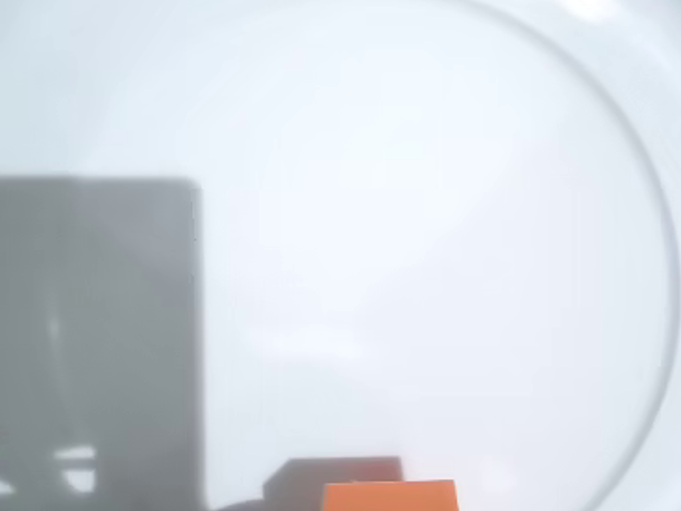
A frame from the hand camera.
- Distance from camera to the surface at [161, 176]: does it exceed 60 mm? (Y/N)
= Y
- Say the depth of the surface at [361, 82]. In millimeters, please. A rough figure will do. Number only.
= 127
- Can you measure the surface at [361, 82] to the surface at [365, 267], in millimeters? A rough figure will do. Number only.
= 36
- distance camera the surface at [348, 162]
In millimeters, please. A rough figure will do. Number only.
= 125
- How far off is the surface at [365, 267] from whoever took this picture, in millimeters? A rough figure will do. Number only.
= 122
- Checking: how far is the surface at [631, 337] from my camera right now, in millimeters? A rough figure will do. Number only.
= 115
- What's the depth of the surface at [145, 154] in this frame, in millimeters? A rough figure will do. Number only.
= 127
